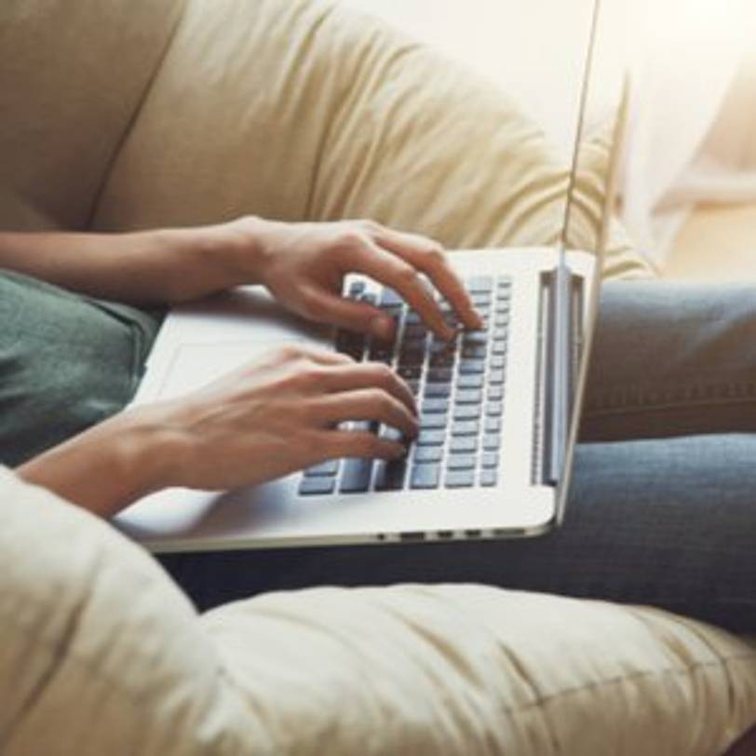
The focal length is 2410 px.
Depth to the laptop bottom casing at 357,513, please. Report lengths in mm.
~1329 millimetres
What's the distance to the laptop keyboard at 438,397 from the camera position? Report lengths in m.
~1.418 metres
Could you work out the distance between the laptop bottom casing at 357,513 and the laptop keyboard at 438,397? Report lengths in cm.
~11.9 centimetres
